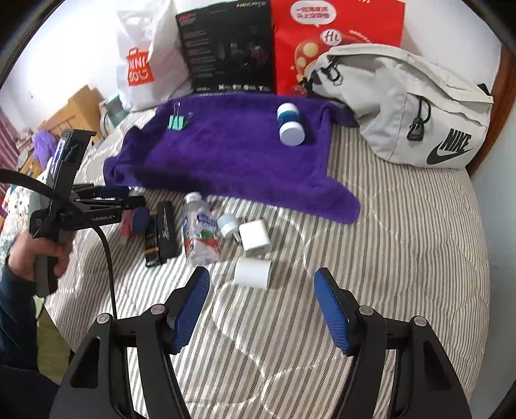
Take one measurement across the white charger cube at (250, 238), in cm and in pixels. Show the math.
Actual size ≈ 2.7 cm
Edge pixels: (241, 241), (268, 235)
Apparent size = √((268 − 241)² + (241 − 235)²) = 28 px
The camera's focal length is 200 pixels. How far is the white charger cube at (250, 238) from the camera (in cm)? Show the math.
Distance from the camera = focal length × actual size ÷ apparent size = 200 × 2.7 ÷ 28 = 19.3 cm
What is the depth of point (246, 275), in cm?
17.4
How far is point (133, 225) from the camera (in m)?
0.212
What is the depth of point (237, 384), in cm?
14.2
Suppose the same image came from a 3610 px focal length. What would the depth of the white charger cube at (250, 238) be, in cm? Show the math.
Distance from the camera = focal length × actual size ÷ apparent size = 3610 × 2.7 ÷ 28 = 348.1 cm
